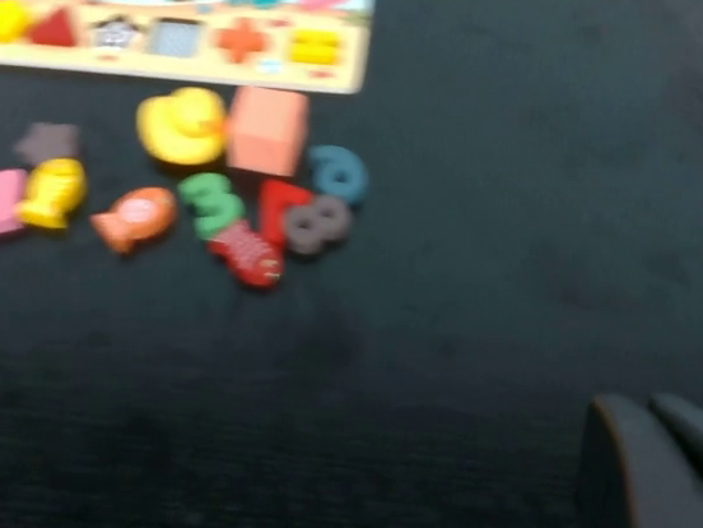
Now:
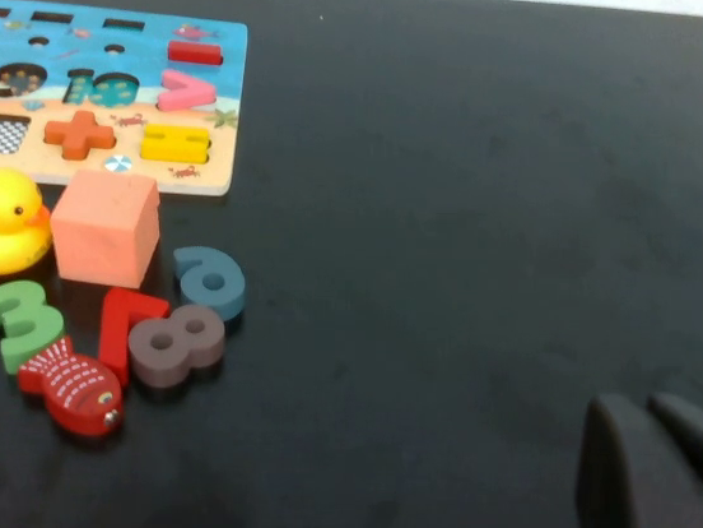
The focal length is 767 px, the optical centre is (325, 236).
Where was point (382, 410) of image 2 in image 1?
[460, 277]
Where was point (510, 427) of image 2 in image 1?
[554, 295]
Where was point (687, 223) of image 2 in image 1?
out of view
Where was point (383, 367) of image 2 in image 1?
[465, 245]
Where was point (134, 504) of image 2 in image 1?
[289, 331]
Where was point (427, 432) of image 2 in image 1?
[491, 295]
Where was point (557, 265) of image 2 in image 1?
[620, 162]
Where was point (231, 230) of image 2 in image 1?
[355, 126]
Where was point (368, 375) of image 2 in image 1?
[453, 250]
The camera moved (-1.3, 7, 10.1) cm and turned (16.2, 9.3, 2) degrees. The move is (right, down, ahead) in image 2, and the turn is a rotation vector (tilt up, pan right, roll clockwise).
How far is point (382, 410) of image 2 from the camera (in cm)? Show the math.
Match in image 1: (460, 277)
Lens distortion: small
Corrected for the turn = (460, 277) rotated by (-16.2, -9.3, -2) degrees = (343, 499)
Disparity in y = 499 − 410 = 89 px
Pixels from centre = 499 − 236 = 263 px
Depth = (focal length × move down − pixels from centre × move ahead) / disparity = (767 × 7 − 263 × 10.1) / 89 = (5369 − 2656.3) / 89 = 2712.7 / 89 = 30.5 cm
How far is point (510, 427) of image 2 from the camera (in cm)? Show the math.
Match in image 1: (554, 295)
Lens distortion: small
Corrected for the turn = (554, 295) rotated by (-16.2, -9.3, -2) degrees = (439, 512)
Disparity in y = 512 − 427 = 85 px
Pixels from centre = 512 − 236 = 276 px
Depth = (focal length × move down − pixels from centre × move ahead) / disparity = (767 × 7 − 276 × 10.1) / 85 = (5369 − 2787.6) / 85 = 2581.4 / 85 = 30.4 cm
